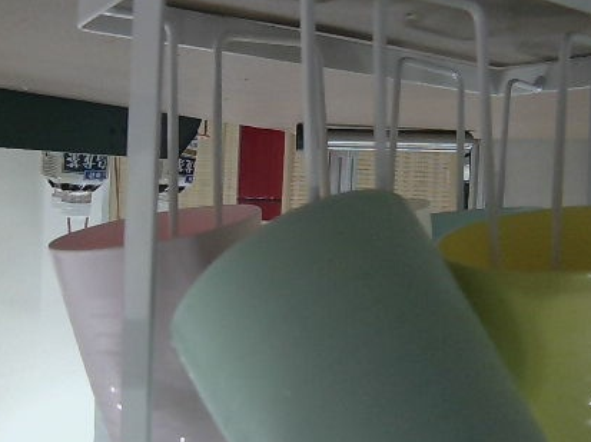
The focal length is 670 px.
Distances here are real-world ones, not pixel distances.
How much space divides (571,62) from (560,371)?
199 mm

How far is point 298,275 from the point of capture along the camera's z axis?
13.6cm

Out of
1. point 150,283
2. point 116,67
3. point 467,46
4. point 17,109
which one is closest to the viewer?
point 150,283

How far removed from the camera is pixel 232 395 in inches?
5.48

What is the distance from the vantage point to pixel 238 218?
0.242 meters

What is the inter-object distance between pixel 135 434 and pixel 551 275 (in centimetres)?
10.7

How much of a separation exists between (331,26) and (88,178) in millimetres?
492

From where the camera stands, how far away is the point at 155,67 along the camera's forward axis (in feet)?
0.539

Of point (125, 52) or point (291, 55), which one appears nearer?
point (291, 55)

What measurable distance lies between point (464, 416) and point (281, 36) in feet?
0.569

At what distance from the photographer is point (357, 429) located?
0.126 meters

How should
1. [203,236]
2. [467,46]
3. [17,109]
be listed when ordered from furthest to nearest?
[17,109] → [467,46] → [203,236]

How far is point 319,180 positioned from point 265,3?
0.113 m

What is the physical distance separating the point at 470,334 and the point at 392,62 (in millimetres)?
193

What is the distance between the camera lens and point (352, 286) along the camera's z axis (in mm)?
135

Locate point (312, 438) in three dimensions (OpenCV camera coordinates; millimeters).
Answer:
(3, 41, 128)

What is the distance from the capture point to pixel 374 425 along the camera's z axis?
0.414 ft

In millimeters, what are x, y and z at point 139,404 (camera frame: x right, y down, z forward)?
(-38, 44, 164)

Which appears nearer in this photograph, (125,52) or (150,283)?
(150,283)

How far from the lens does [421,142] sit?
2.476ft

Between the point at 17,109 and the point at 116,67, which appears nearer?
the point at 116,67

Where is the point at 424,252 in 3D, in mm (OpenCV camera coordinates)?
(29, 7, 148)

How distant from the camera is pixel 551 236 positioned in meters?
0.213
